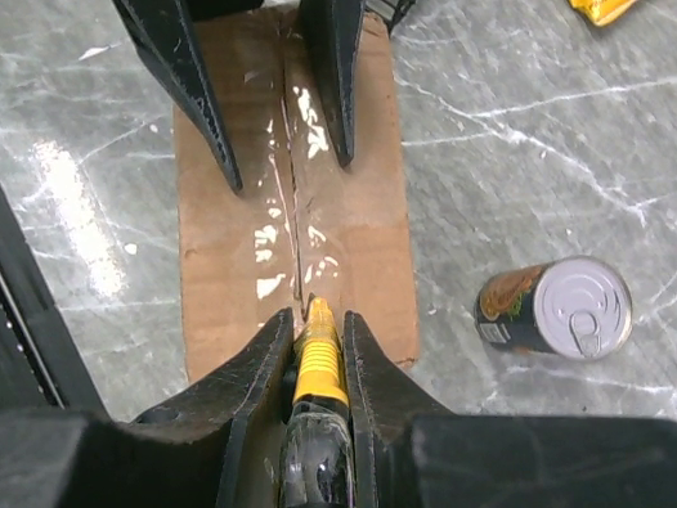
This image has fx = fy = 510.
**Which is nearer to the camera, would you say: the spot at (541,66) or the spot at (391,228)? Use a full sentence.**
Weighing the spot at (541,66) against the spot at (391,228) for camera distance, the nearer is the spot at (391,228).

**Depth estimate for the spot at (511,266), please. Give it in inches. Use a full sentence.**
The spot at (511,266) lies at roughly 18.2 in from the camera.

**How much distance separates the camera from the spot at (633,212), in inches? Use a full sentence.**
The camera is separated from the spot at (633,212) by 19.0 in.

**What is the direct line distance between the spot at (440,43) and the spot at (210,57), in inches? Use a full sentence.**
The spot at (440,43) and the spot at (210,57) sit about 12.6 in from each other.

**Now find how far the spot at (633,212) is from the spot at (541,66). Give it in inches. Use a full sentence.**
The straight-line distance between the spot at (541,66) and the spot at (633,212) is 6.6 in.

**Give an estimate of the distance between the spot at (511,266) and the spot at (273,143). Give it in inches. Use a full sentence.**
Between the spot at (511,266) and the spot at (273,143), the distance is 12.1 in.

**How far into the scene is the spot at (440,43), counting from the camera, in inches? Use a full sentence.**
The spot at (440,43) has a depth from the camera of 19.1 in.

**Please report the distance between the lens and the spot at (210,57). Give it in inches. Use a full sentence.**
The distance from the camera to the spot at (210,57) is 9.0 in.

